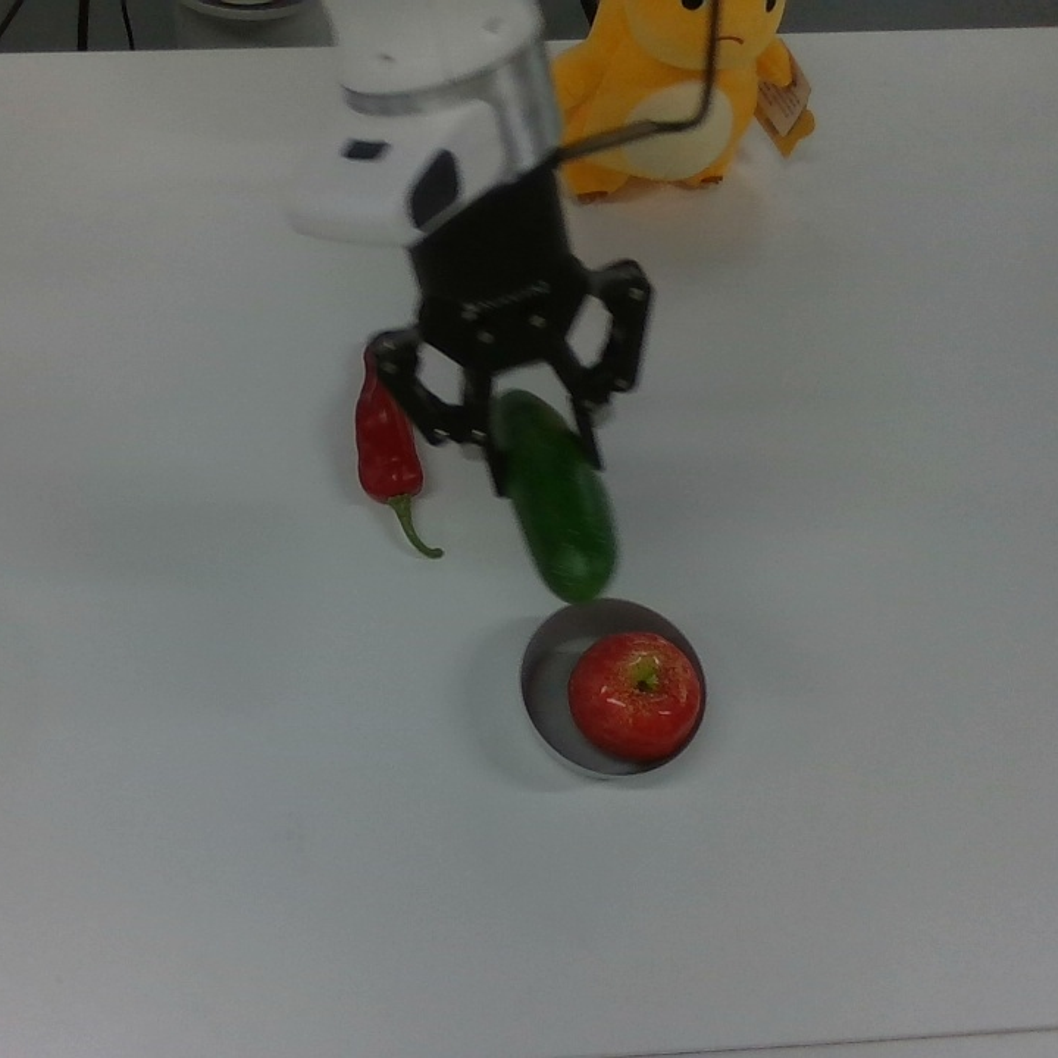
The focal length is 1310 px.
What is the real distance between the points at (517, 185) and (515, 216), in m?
0.014
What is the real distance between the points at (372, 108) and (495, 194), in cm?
6.6
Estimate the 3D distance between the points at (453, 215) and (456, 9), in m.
0.086
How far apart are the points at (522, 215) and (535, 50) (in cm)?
6.7
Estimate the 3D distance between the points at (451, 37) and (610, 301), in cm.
16.4
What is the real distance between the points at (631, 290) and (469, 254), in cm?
9.0
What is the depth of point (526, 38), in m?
0.526
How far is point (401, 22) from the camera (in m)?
0.505
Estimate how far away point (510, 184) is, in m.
0.565
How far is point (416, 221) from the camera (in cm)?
51.7
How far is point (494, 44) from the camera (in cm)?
51.2
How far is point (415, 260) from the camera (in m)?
0.590
